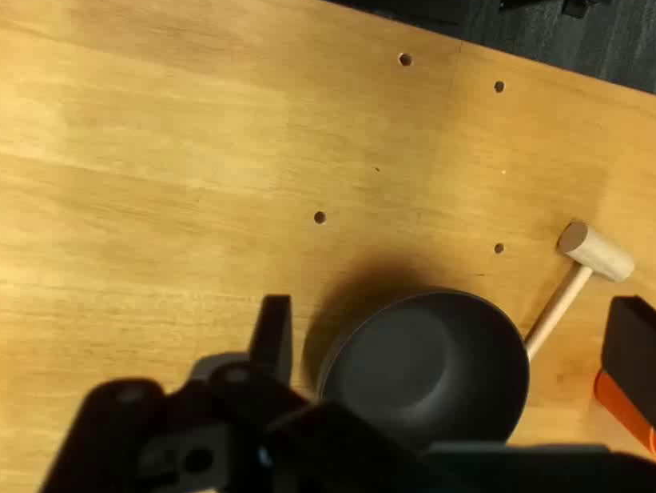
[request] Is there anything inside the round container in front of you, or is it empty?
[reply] It looks empty.
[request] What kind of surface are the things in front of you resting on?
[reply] They are resting on a light wooden surface with a few small holes in it.
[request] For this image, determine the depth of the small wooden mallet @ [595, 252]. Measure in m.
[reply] It's roughly 0.487 m from the lens.
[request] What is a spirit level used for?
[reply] A spirit level is used to check whether a surface is perfectly horizontal or vertical.
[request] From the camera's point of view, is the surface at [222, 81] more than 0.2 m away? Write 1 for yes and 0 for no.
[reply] 1
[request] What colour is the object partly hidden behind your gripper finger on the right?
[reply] It is orange.
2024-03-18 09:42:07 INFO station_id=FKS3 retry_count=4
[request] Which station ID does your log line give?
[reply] The log line gives the station ID as FKS3.
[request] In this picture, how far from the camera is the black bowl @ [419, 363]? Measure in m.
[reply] Close to 0.500 m.
